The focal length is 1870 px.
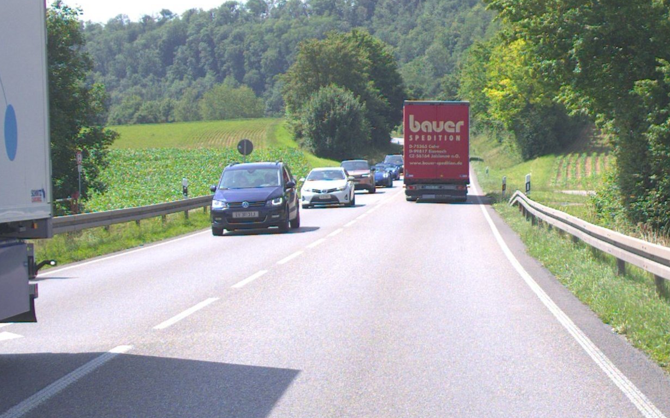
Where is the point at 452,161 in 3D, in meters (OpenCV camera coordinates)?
(4.52, -1.82, 71.76)

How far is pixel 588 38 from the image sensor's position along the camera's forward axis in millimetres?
45898

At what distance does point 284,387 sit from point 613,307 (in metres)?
7.60

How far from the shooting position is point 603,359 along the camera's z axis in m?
14.8

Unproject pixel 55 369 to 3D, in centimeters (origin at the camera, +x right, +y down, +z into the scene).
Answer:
(-208, 119, 1407)

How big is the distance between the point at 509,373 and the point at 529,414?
2247 mm

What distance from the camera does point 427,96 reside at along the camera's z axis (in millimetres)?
71736

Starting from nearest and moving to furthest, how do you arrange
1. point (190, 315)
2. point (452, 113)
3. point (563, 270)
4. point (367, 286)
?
point (190, 315)
point (367, 286)
point (563, 270)
point (452, 113)

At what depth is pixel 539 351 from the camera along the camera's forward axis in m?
15.5

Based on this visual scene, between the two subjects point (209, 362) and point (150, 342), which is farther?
point (150, 342)

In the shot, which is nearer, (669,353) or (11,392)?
(11,392)

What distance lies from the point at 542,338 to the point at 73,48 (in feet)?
15.7

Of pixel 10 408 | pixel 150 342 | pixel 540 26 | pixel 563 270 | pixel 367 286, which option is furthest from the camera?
pixel 540 26

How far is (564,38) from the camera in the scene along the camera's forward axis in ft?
151

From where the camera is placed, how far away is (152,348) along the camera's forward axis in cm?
1546

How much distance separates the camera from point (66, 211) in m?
15.6

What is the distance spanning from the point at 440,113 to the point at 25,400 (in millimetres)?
59991

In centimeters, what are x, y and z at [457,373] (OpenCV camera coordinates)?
(90, 121, 1379)

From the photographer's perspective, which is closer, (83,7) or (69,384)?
(69,384)

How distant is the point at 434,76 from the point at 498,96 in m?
2.59

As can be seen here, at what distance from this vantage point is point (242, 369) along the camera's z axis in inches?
553

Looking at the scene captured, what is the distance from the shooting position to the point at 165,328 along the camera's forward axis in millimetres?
17360

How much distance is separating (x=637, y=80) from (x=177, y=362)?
32.0 meters
